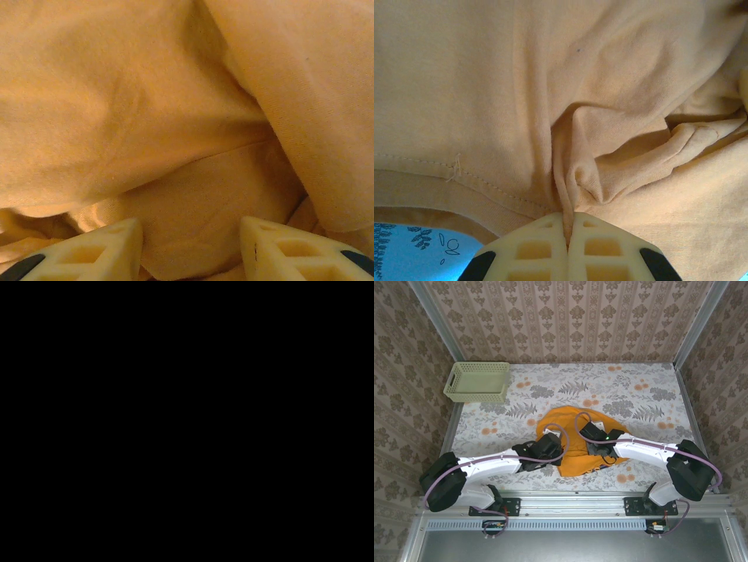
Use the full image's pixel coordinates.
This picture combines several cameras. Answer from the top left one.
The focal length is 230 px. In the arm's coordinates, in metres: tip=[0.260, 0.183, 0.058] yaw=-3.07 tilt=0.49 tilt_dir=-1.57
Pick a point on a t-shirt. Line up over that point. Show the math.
T-shirt: pixel (146, 105)
Spot straight below the gripper: (191, 227)
Error right in the image ≈ -0.017 m
Error up in the image ≈ 0.049 m
Image right, in the arm's axes = (cos(yaw), sin(yaw)) = (cos(-3.07), sin(-3.07)) = (-0.997, -0.072)
Image up, in the arm's axes = (-sin(yaw), cos(yaw)) = (0.072, -0.997)
Move = error right × image right + error up × image up = -0.017 × (-0.997, -0.072) + 0.049 × (0.072, -0.997) = (0.020, -0.048) m
New position = tip + move = (0.260, 0.183) + (0.020, -0.048) = (0.280, 0.135) m
Distance to move = √(0.020² + (-0.048)²) = 0.052 m
Lined up before the move (within 0.02 m)? 0.052 ≥ 0.02, so no
